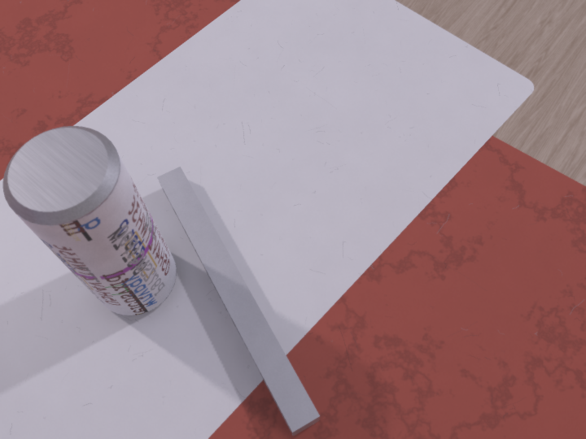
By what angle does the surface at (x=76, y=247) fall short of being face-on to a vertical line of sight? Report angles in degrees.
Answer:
90
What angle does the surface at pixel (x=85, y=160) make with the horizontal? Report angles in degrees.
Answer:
0
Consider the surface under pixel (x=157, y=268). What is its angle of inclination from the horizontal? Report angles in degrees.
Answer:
90
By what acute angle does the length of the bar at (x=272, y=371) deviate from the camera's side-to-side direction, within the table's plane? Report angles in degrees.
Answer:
61
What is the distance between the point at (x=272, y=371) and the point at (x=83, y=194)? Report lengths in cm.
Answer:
15.0
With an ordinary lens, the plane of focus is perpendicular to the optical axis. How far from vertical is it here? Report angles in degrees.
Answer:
62
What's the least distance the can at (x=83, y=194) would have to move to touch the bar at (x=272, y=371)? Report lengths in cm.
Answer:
1.5
